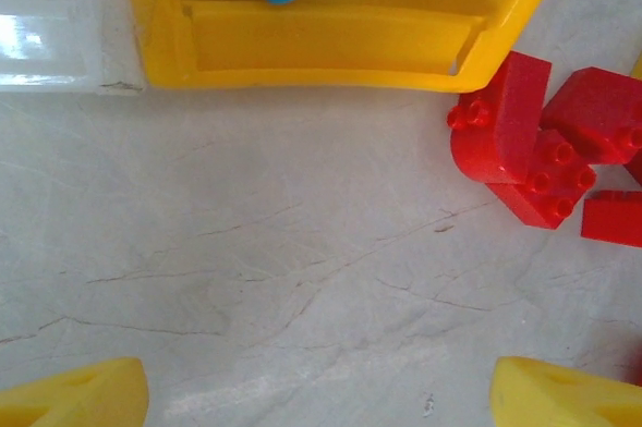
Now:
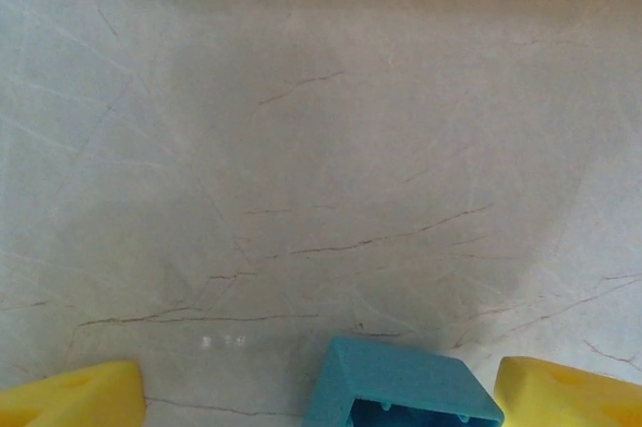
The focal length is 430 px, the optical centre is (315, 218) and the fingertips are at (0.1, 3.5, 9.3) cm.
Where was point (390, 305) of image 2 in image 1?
[256, 262]
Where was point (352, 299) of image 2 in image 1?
[233, 259]
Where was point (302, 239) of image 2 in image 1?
[202, 228]
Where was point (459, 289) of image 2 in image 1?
[293, 251]
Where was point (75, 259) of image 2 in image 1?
[82, 247]
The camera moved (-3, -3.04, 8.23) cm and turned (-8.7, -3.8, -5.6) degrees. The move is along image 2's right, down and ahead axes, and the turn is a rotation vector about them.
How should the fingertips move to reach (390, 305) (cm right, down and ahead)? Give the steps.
In image 1: (256, 262)
Lens distortion: small
With the camera's turn undone = (256, 262) rotated by (8.7, 3.8, 5.6) degrees = (284, 192)
Parallax in y = 192 - 305 = -113 px
Pixels from centre = 192 - 218 = -26 px
Depth = (focal length * move down - pixels from centre * move ahead) / parallax = (430 * (-3.04) - (-26) * 8.23) / (-113) = (-1307.2 - (-213.98)) / (-113) = -1093.22 / (-113) = 9.7 cm
Right of the camera = (x - centre x) * depth / focal length = (390 - 315) * 9.7 / 430 = 1.7 cm
Down from the camera = (y - centre y) * depth / focal length = (305 - 218) * 9.7 / 430 = 2.0 cm
From the fingertips = (right, down, depth) - fingertips = (1.7, 2.0, 9.7) - (0.1, 3.5, 9.3) = (1.6, -1.5, 0.4) cm
Between the fingers? maybe
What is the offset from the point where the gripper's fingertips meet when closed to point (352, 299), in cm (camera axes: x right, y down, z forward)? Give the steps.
In image 1: (233, 259)
Lens distortion: small
With the camera's turn undone = (233, 259) rotated by (8.7, 3.8, 5.6) degrees = (262, 187)
Parallax in y = 187 - 299 = -112 px
Pixels from centre = 187 - 218 = -31 px
Depth = (focal length * move down - pixels from centre * move ahead) / parallax = (430 * (-3.04) - (-31) * 8.23) / (-112) = (-1307.2 - (-255.13)) / (-112) = -1052.07 / (-112) = 9.4 cm
Right of the camera = (x - centre x) * depth / focal length = (352 - 315) * 9.4 / 430 = 0.8 cm
Down from the camera = (y - centre y) * depth / focal length = (299 - 218) * 9.4 / 430 = 1.8 cm
From the fingertips = (right, down, depth) - fingertips = (0.8, 1.8, 9.4) - (0.1, 3.5, 9.3) = (0.7, -1.7, 0.1) cm
Between the fingers? maybe
